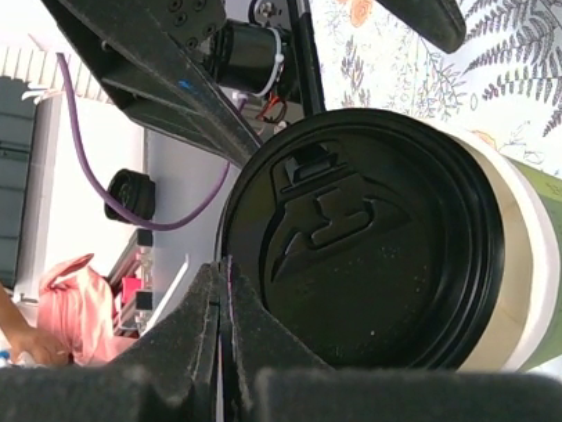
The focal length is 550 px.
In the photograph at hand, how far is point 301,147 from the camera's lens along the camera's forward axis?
0.543ft

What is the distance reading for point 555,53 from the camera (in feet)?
0.861

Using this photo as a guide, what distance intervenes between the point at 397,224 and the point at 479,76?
0.559 ft

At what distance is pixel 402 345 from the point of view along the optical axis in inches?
6.37

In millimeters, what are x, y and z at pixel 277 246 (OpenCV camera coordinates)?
(-1, 11, 164)

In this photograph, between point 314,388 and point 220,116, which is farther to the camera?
point 220,116

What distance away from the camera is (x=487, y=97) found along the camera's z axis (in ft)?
0.968

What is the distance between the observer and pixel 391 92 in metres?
0.368

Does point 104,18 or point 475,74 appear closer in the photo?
point 104,18

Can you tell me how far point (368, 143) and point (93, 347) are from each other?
97.1 cm

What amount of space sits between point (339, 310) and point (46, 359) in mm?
975

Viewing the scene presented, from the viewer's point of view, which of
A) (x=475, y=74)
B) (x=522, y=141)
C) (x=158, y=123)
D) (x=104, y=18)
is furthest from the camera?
(x=475, y=74)

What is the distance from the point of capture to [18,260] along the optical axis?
2203 millimetres

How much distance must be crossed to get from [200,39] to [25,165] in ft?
7.822

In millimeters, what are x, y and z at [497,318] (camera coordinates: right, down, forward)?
(59, 29, 155)

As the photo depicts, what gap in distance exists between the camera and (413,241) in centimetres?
16.7

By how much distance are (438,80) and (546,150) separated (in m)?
0.089

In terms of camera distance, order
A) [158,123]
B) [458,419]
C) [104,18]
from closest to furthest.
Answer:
[458,419]
[104,18]
[158,123]

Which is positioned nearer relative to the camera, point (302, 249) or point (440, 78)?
point (302, 249)

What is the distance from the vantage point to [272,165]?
0.166m

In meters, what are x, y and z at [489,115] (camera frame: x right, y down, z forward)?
(0.108, -0.050, 0.293)

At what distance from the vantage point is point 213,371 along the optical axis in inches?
3.21

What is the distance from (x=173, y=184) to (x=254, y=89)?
33.9cm
